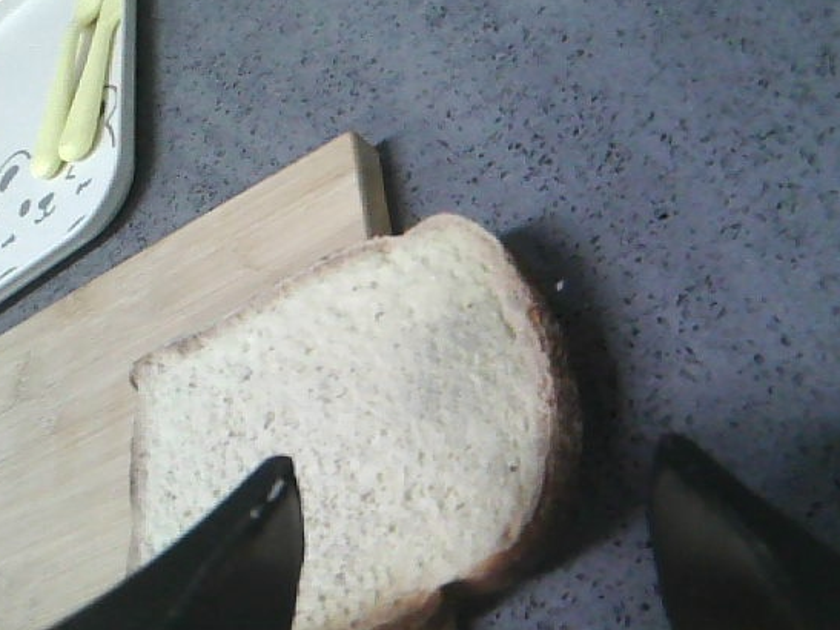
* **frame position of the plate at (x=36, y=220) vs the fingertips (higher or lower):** higher
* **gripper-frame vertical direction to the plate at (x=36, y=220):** down
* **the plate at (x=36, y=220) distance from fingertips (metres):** 0.357
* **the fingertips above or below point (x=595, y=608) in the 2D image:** above
